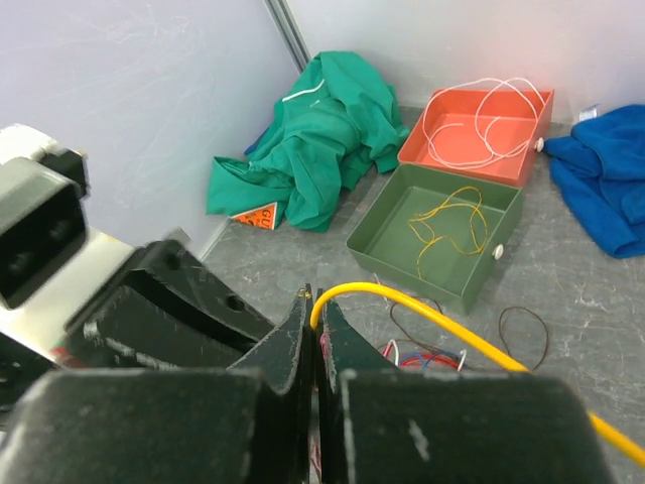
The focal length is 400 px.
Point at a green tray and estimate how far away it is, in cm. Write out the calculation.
Location: (384, 244)
Endpoints: (405, 286), (460, 175)
Size in the image = √((460 - 405)² + (286 - 175)²) = 124 px
True size ≈ 19.4 cm
Distance = focal length · true size / size in the image = 400 · 19.4 / 124 = 62.6 cm
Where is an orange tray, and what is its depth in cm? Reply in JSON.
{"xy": [458, 143], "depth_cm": 70.5}
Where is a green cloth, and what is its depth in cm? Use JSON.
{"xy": [328, 133], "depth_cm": 65.6}
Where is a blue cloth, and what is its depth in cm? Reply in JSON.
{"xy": [597, 161], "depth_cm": 54.3}
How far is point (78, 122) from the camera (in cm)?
63.1
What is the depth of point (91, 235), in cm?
17.6
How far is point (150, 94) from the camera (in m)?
0.702
